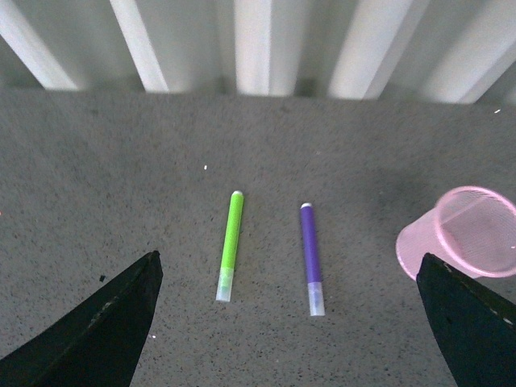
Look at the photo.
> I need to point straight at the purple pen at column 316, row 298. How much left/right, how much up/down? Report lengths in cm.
The in-plane displacement between the gripper axis and the purple pen at column 316, row 298 amounts to 6 cm right and 20 cm down.
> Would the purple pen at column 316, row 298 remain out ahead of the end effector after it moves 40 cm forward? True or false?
false
